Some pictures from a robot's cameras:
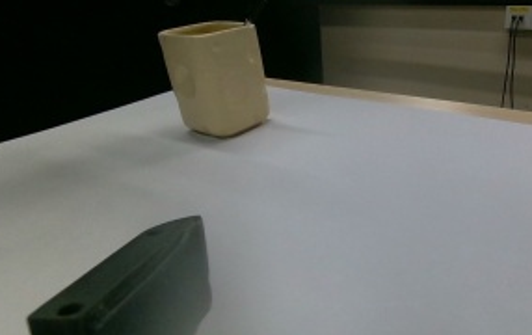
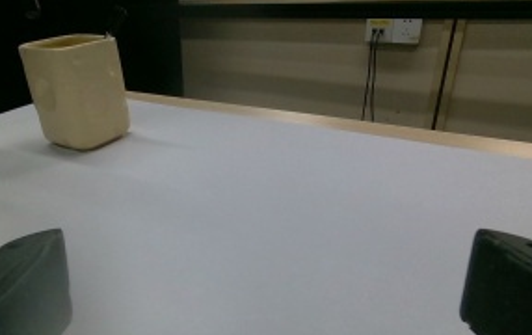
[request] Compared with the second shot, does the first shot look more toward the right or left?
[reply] left
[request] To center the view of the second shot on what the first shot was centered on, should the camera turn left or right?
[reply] left
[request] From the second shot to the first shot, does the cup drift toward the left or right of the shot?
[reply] right
